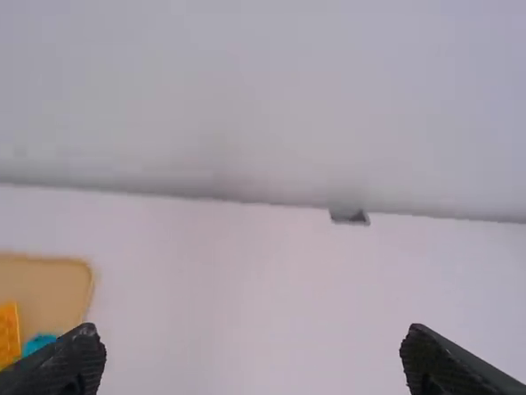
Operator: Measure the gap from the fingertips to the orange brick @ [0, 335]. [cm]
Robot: My estimate: 35.0 centimetres.
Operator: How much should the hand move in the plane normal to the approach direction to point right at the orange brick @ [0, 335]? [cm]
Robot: It's 24.2 centimetres left and 17.8 centimetres down in the gripper's frame.
